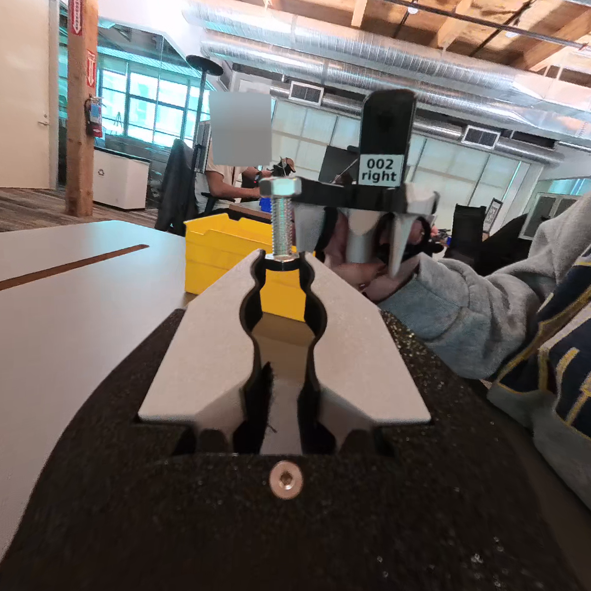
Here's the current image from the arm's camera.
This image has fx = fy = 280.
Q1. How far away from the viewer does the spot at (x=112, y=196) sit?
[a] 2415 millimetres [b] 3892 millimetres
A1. [b] 3892 millimetres

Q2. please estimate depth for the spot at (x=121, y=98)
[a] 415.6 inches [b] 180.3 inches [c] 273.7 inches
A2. [b] 180.3 inches

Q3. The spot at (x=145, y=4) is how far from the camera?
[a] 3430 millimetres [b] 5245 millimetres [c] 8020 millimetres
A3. [a] 3430 millimetres

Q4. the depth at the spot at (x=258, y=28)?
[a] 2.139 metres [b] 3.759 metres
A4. [b] 3.759 metres

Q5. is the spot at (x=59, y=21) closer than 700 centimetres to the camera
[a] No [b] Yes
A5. [b] Yes

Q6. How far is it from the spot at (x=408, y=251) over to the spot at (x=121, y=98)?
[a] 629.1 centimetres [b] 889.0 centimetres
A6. [a] 629.1 centimetres

